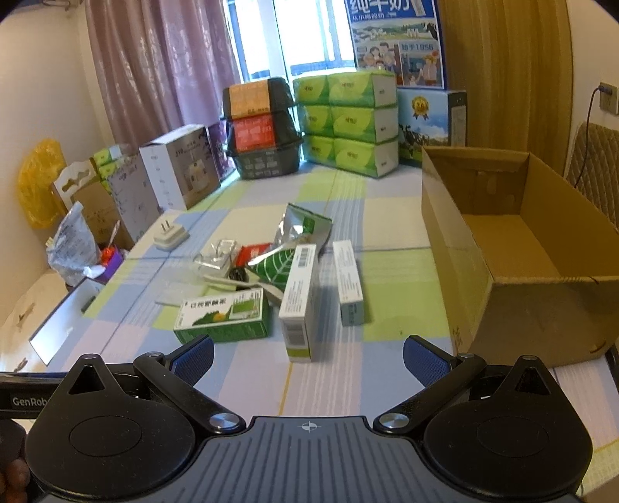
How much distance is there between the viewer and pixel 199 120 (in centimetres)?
152.6

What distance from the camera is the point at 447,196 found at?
284mm

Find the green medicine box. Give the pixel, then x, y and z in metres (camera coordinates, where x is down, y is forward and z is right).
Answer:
(224, 315), at (0.057, 0.333, -0.098)

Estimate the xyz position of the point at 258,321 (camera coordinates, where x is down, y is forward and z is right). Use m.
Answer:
(0.061, 0.325, -0.055)

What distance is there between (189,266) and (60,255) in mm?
934

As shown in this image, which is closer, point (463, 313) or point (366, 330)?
point (463, 313)

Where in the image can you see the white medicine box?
(299,300)

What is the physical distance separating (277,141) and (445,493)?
736 millimetres

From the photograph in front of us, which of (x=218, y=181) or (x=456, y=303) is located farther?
(x=218, y=181)

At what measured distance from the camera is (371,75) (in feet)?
1.620

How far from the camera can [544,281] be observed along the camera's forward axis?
163 mm

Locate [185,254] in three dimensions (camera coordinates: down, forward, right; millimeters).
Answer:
(-26, 521, -231)

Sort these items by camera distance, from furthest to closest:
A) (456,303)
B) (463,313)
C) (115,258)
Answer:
1. (115,258)
2. (456,303)
3. (463,313)

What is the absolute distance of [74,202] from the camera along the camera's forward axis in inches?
40.38

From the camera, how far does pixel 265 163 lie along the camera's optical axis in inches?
28.14

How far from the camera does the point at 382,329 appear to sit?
32.4 centimetres

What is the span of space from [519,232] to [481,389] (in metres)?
0.478

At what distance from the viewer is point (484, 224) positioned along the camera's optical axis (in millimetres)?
447

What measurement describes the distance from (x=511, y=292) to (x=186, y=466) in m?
0.218
